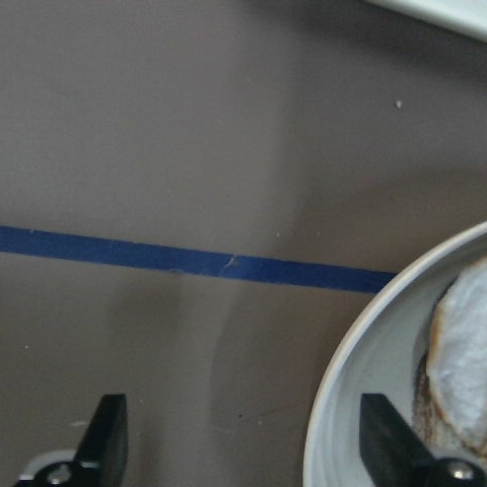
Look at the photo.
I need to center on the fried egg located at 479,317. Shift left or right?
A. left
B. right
B.
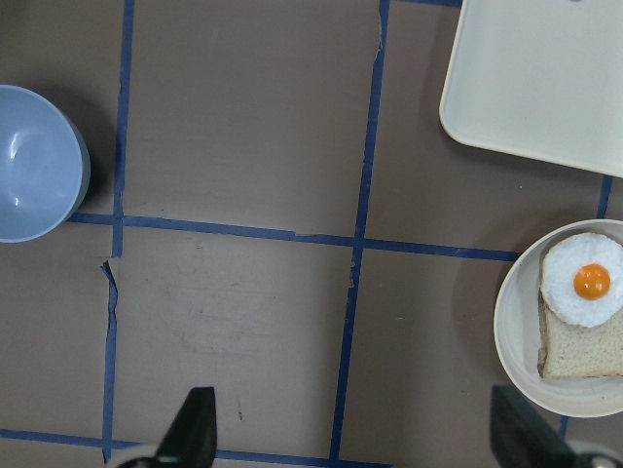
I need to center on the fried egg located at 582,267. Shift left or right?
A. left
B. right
B.
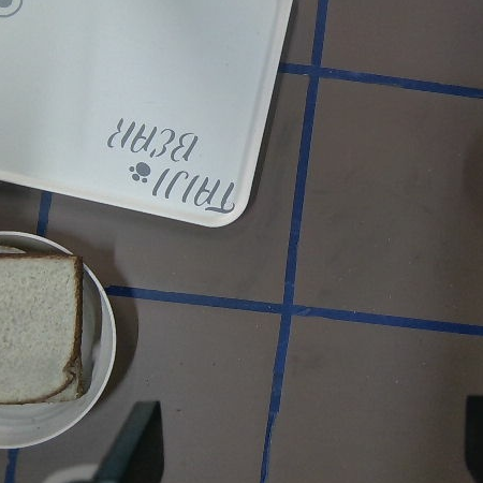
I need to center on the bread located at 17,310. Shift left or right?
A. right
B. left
B.
